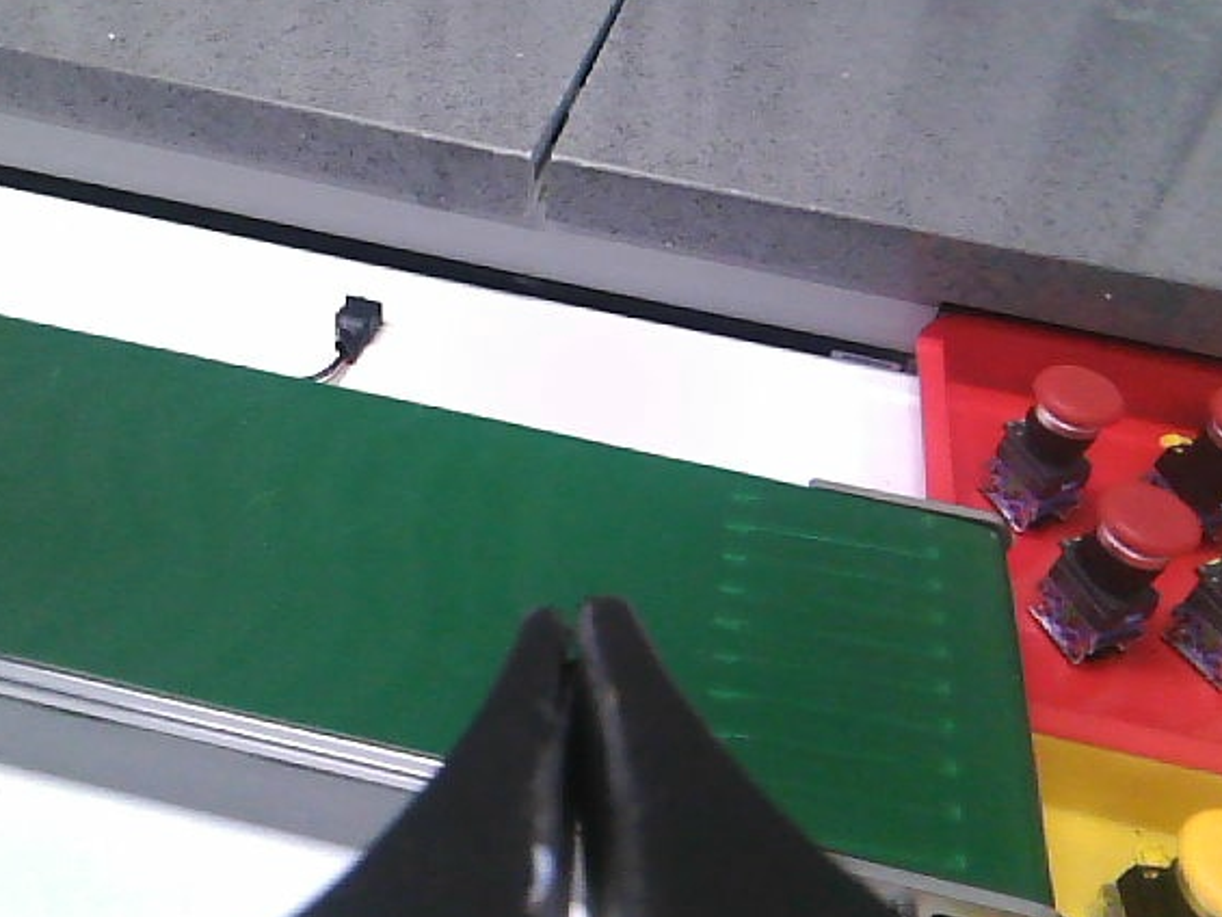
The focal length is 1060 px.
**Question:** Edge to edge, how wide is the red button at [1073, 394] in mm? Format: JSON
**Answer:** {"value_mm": 34}

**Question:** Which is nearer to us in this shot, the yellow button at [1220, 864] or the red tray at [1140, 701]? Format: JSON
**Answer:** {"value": "yellow button"}

